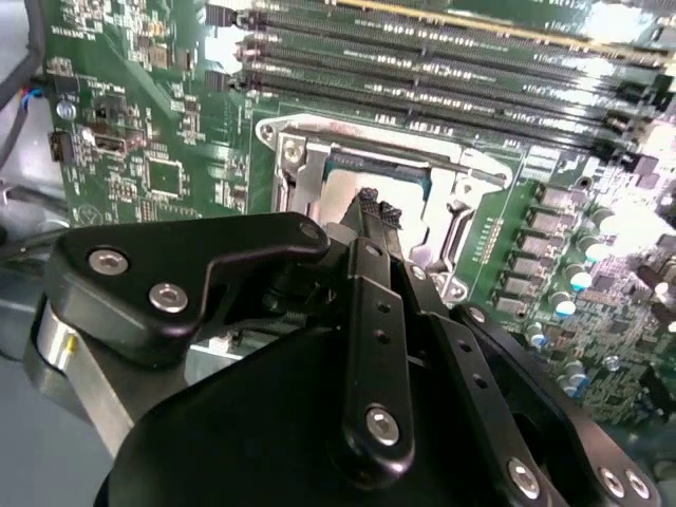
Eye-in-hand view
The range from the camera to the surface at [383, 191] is 17 cm.
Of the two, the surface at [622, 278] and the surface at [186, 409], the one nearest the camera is the surface at [186, 409].
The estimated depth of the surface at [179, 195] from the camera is 19 cm.
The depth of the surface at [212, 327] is 9 cm.
